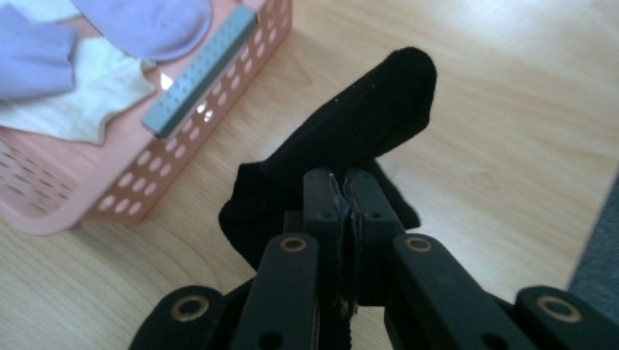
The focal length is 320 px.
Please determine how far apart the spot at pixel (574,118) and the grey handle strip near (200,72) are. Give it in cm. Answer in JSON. {"estimate_cm": 26.5}
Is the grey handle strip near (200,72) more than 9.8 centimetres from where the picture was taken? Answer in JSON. {"estimate": true}
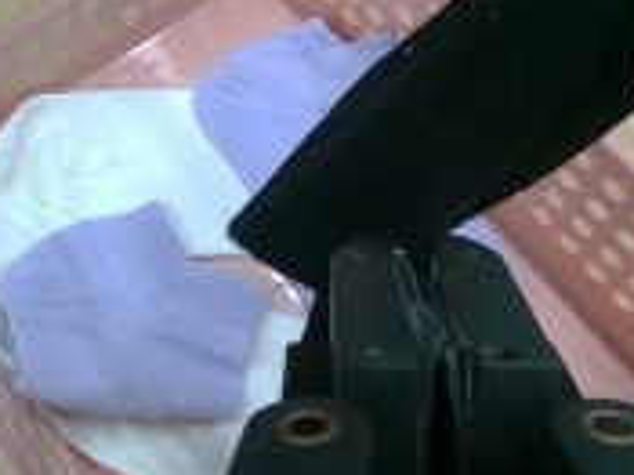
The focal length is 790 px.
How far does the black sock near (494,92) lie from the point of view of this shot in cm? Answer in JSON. {"estimate_cm": 11.0}
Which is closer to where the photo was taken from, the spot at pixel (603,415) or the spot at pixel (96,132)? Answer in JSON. {"estimate": "spot at pixel (603,415)"}
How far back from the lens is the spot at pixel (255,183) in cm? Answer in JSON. {"estimate_cm": 33.3}
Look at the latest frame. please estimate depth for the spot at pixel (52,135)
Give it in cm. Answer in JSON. {"estimate_cm": 33.9}
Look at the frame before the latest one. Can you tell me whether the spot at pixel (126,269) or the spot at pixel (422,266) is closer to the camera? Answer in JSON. {"estimate": "spot at pixel (422,266)"}
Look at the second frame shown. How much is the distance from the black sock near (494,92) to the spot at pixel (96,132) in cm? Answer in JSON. {"estimate_cm": 26.1}
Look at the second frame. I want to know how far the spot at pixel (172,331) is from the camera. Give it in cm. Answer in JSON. {"estimate_cm": 29.8}
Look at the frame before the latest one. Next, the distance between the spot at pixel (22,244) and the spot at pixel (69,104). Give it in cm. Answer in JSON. {"estimate_cm": 10.3}
